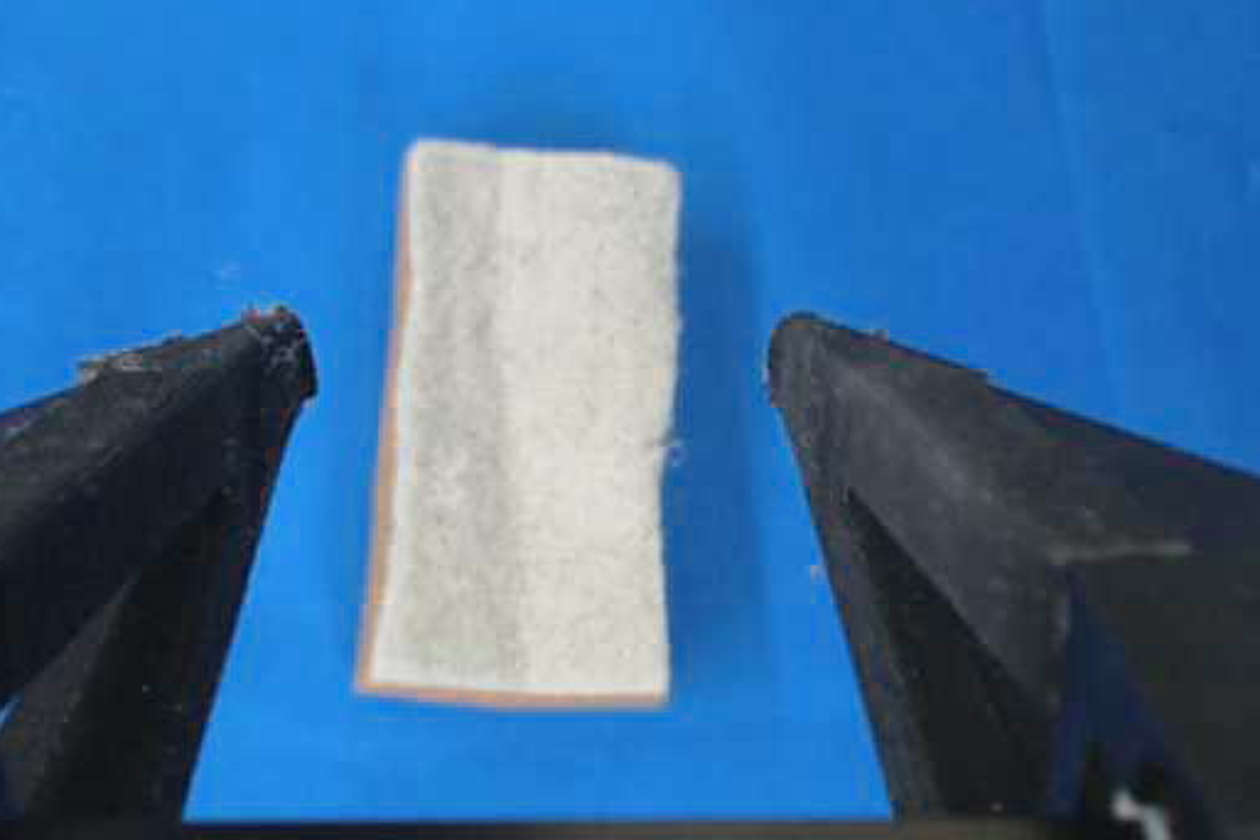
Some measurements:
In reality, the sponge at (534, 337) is six centimetres wide.
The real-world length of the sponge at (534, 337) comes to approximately eleven centimetres.
